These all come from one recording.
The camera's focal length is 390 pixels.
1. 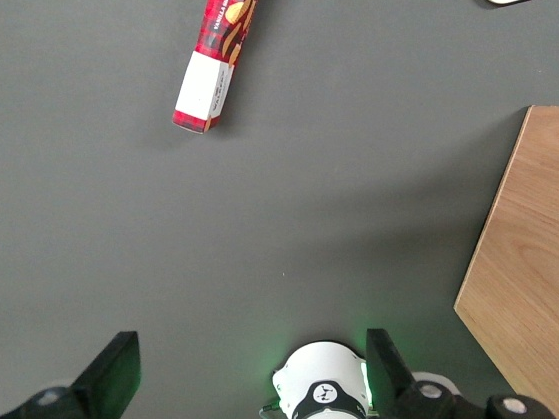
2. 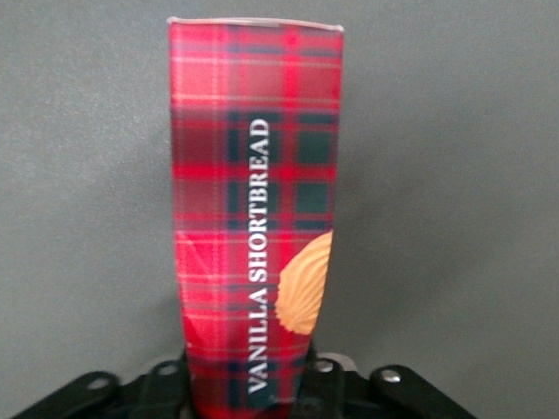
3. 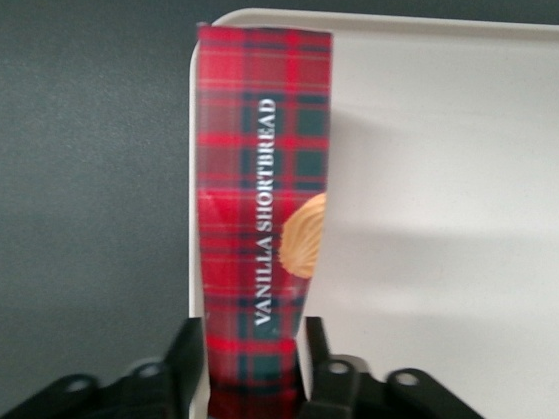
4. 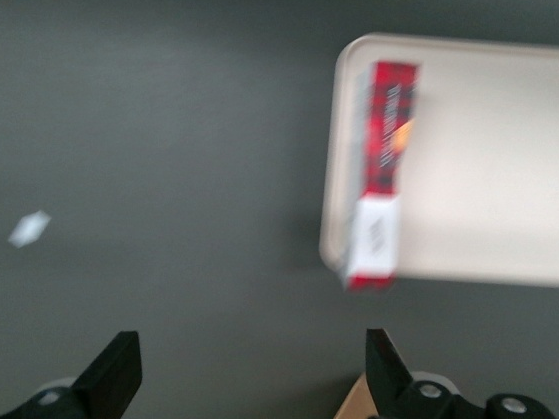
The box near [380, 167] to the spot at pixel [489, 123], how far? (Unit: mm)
roughly 178 mm

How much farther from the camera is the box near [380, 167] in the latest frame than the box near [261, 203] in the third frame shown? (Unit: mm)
237 mm

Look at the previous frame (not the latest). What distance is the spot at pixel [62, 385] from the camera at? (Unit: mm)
roughly 106 mm

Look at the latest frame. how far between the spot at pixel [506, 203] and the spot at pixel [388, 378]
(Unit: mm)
roughly 423 mm

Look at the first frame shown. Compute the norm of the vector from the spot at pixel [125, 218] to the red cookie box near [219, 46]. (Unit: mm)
roughly 326 mm

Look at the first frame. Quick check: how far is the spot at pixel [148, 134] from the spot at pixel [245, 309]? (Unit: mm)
roughly 335 mm

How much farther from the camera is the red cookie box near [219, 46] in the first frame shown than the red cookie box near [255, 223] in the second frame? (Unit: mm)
360 mm

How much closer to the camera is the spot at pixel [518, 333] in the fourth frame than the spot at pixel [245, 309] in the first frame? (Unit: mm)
190 mm

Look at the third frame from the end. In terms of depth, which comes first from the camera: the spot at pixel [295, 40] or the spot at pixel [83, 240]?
the spot at pixel [295, 40]

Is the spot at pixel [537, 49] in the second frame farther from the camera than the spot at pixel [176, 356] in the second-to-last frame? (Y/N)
Y

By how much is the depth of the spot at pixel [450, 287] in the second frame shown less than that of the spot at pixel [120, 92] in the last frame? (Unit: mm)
221 mm

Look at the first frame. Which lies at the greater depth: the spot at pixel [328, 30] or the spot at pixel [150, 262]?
the spot at pixel [150, 262]

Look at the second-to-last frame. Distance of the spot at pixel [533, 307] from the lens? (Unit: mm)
roughly 236 mm

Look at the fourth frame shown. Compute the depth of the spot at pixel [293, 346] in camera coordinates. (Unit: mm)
roughly 497 mm

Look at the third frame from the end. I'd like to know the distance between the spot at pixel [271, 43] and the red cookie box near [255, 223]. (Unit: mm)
roughly 41 mm

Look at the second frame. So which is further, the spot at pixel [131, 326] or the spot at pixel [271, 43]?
the spot at pixel [131, 326]

